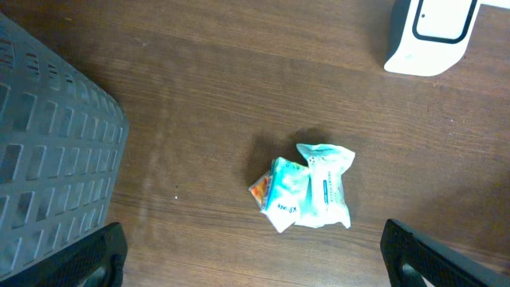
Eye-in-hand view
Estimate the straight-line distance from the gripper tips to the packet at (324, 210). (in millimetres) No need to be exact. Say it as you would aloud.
Two hundred sixty-nine millimetres
